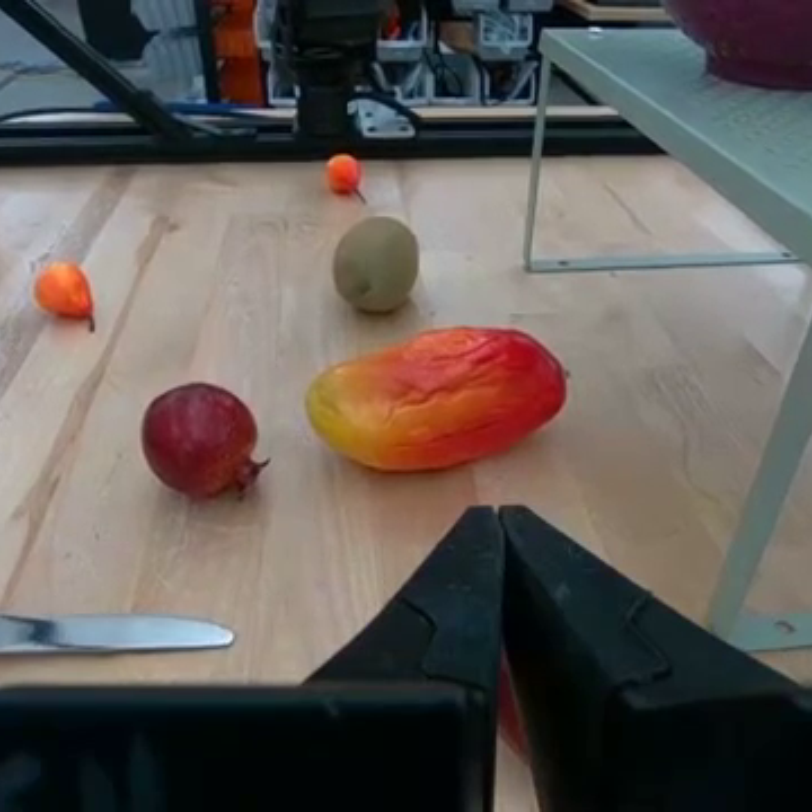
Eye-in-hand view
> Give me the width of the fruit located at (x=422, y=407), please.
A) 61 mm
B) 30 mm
A
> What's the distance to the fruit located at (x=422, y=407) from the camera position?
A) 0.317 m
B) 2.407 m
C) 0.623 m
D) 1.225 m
A
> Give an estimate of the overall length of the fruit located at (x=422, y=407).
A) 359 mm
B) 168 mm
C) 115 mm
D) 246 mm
C
